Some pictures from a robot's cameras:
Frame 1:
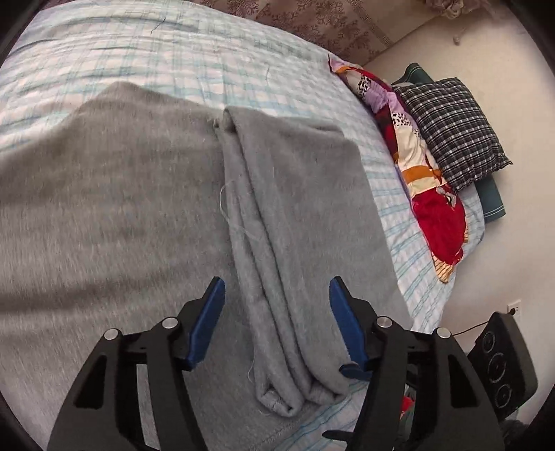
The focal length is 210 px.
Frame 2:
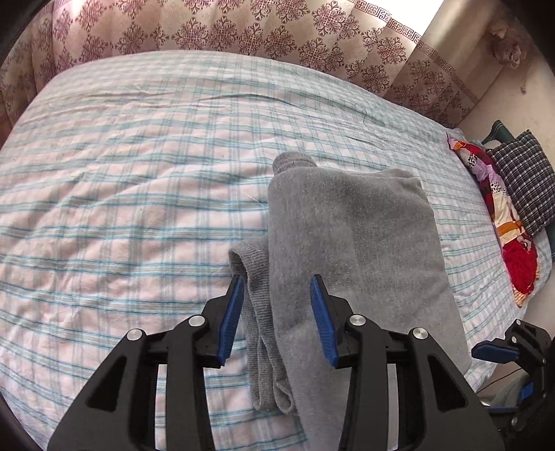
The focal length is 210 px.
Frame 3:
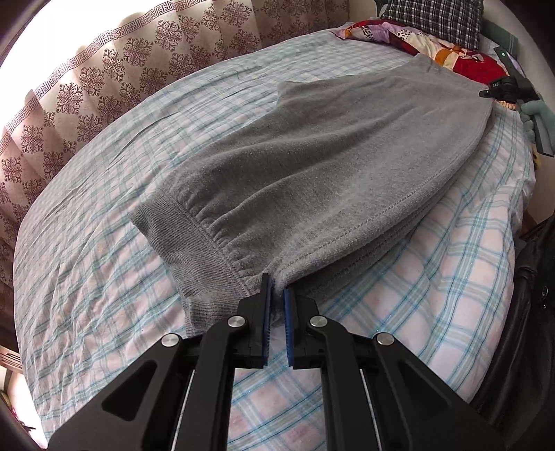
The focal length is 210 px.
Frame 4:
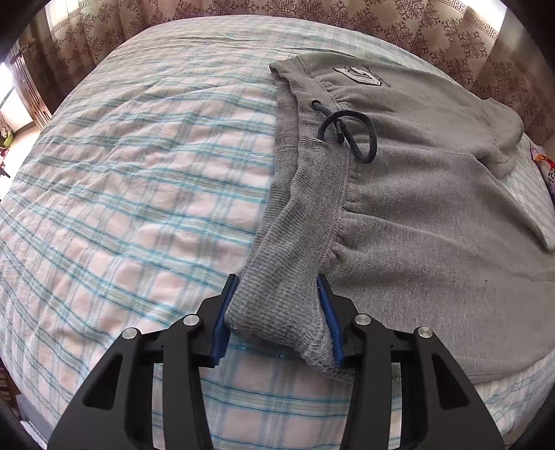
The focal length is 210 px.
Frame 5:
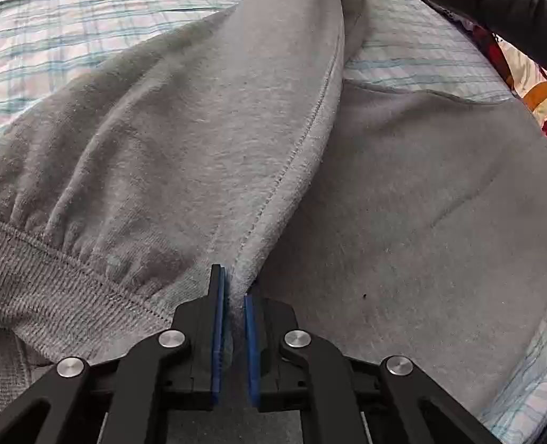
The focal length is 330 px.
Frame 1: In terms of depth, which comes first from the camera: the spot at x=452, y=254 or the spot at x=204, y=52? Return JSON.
{"result": "spot at x=204, y=52"}

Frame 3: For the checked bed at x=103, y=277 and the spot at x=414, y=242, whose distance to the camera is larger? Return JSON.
{"result": "checked bed at x=103, y=277"}

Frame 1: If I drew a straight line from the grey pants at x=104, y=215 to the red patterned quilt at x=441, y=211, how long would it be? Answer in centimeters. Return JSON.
{"result_cm": 56.7}

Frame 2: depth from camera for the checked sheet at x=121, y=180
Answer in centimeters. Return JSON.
{"result_cm": 18.5}

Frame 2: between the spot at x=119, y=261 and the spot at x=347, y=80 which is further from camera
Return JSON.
{"result": "spot at x=347, y=80"}

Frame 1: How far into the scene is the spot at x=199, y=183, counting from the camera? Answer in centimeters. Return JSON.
{"result_cm": 14.2}

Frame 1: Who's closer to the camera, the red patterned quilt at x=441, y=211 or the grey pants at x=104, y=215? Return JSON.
{"result": "grey pants"}

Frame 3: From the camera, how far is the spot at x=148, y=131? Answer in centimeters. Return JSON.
{"result_cm": 35.1}

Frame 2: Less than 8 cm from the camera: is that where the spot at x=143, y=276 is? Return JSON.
{"result": false}

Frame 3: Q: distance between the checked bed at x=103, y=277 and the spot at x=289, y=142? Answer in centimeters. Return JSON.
{"result_cm": 25.6}

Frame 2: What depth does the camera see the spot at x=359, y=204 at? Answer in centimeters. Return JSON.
{"result_cm": 17.4}

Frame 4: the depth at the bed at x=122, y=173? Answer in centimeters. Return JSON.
{"result_cm": 15.6}

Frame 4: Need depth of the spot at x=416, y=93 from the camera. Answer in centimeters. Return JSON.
{"result_cm": 25.0}

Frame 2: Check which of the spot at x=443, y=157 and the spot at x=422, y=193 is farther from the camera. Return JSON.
{"result": "spot at x=443, y=157"}

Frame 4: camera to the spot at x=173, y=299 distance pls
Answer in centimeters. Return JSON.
{"result_cm": 11.3}

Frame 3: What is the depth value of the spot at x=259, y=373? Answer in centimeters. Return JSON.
{"result_cm": 11.4}

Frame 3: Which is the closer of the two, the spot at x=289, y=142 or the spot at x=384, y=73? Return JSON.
{"result": "spot at x=289, y=142"}

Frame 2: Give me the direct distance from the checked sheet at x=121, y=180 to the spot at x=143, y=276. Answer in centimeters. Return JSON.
{"result_cm": 11.0}

